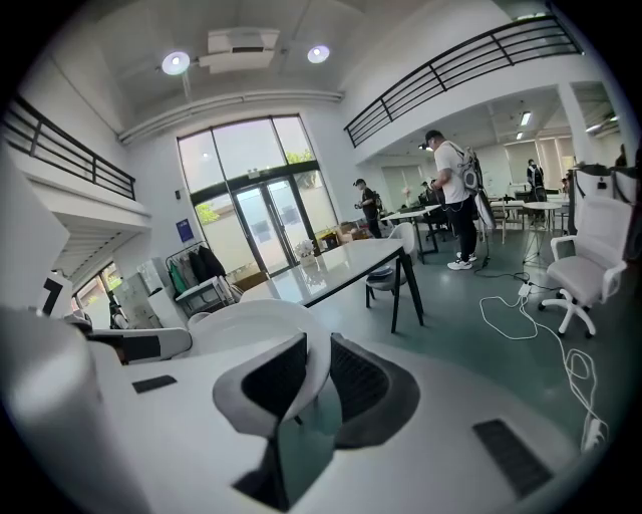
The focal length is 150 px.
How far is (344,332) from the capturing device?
4.282ft

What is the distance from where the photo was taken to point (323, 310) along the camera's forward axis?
1771 millimetres

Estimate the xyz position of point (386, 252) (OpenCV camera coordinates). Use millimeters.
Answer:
(393, -49, 860)

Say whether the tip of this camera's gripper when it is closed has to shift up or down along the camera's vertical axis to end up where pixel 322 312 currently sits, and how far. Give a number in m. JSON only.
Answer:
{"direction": "down", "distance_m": 0.562}

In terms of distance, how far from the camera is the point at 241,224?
10.767ft

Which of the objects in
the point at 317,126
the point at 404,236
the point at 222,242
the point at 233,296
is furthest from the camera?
the point at 317,126

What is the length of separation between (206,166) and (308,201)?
2764 mm

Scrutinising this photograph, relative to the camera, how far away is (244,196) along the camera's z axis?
3.293m

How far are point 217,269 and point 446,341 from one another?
3.467 meters

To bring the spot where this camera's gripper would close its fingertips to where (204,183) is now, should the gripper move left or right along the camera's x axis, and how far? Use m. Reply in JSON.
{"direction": "left", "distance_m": 2.705}

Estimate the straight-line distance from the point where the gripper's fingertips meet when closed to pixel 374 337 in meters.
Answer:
1.259

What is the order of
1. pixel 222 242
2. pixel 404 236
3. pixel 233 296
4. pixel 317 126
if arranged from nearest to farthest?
pixel 404 236 → pixel 233 296 → pixel 222 242 → pixel 317 126

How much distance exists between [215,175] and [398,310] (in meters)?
4.369

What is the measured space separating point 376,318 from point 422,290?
2.020ft

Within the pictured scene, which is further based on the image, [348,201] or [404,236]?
[348,201]

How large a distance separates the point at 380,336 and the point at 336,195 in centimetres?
384.5

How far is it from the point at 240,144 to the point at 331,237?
344.4cm

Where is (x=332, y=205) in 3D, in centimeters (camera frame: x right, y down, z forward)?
(34.3, -161.8, 426.7)

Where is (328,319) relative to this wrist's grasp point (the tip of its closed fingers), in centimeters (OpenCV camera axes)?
(9.1, 58.7, 147.0)

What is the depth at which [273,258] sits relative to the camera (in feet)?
12.208

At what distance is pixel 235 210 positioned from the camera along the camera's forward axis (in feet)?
10.488

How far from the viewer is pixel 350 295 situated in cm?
186.3

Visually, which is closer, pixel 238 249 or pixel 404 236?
pixel 404 236

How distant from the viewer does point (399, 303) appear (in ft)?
4.569

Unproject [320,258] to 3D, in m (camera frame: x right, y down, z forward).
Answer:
(-0.002, -0.017, 1.254)

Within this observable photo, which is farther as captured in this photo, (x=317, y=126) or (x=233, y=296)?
(x=317, y=126)

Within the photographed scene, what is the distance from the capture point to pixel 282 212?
12.201ft
